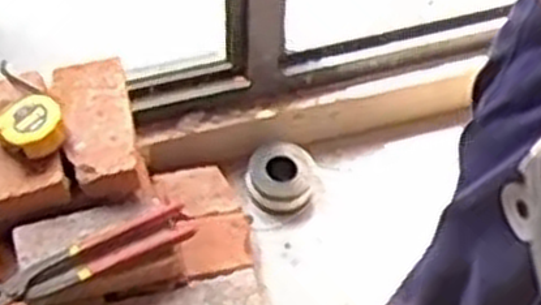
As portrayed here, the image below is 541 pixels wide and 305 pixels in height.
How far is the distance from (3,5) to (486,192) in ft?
3.939

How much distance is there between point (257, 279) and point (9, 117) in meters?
0.364

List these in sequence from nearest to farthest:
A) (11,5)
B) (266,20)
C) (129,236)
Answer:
(129,236), (266,20), (11,5)

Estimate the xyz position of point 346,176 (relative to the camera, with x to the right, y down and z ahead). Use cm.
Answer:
(9.7, 3.1, 133.7)

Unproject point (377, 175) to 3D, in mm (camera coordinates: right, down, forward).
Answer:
(137, 30, 1341)

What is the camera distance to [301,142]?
53.15 inches

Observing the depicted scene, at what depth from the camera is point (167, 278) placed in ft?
3.531

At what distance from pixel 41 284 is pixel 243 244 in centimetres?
30.5

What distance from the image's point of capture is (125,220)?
1.054 metres

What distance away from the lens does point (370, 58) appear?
1358 millimetres

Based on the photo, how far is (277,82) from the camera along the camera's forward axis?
4.296ft

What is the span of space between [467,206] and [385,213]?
24.22 inches

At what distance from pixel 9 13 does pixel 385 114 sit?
2.257ft

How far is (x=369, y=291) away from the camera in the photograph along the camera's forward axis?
1.256 metres

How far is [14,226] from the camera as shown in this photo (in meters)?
1.045

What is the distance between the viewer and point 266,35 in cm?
123.5

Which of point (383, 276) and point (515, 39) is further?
point (383, 276)

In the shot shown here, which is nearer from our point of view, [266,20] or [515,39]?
[515,39]

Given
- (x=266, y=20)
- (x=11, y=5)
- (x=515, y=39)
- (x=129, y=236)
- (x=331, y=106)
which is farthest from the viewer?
(x=11, y=5)

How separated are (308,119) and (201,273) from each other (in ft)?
0.880

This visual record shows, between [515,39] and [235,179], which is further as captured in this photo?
[235,179]

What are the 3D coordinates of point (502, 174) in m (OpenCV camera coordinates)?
(0.144, 0.014, 0.651)

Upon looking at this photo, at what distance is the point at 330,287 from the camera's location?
1.252 metres
